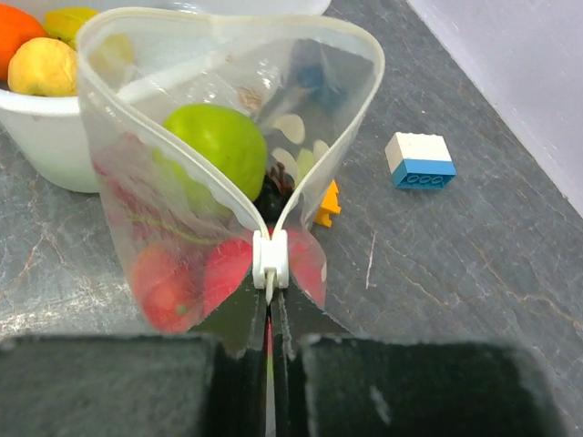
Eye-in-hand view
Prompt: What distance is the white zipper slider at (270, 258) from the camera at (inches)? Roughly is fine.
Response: 5 in

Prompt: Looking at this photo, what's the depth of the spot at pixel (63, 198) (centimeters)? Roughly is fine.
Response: 36 cm

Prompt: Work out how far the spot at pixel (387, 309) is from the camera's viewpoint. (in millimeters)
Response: 390 mm

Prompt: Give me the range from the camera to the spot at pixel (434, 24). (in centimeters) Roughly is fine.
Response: 66 cm

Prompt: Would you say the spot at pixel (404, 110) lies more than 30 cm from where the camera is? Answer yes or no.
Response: yes

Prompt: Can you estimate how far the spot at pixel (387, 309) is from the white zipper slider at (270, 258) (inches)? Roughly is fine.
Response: 12 in

